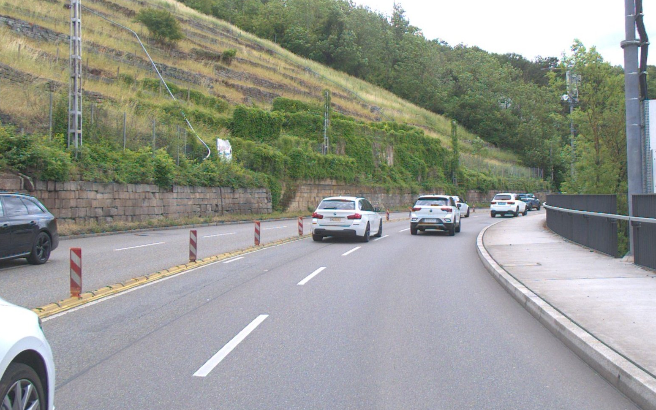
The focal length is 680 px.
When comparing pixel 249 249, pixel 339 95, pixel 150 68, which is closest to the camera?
pixel 249 249

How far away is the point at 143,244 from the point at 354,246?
20.7ft

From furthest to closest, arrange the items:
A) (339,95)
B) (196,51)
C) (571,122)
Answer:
1. (339,95)
2. (196,51)
3. (571,122)

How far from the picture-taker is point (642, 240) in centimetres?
1265

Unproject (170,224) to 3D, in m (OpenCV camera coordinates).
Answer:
(-6.58, 0.77, 28.78)

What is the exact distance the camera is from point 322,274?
13577 mm

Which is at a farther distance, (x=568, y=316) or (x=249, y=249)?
(x=249, y=249)

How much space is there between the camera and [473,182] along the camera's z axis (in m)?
75.4

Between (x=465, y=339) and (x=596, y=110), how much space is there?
67.3ft

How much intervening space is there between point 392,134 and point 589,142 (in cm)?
3726

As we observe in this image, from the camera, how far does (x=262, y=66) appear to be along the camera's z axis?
7027 cm

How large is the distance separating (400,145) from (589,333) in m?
59.0

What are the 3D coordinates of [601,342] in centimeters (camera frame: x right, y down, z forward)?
(265, 127, 654)

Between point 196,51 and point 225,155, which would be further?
point 196,51

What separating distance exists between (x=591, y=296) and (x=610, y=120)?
21.0m

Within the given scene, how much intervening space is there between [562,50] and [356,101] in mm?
52054

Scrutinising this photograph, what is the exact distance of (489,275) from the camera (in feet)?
45.1

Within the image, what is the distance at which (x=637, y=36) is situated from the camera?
1381cm

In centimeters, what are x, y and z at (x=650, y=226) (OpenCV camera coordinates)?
(589, 39, 1226)

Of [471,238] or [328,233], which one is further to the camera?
[471,238]

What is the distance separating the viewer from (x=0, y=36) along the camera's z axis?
40.9 meters

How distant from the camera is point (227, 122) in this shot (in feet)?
147

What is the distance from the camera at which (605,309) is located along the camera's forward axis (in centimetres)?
833
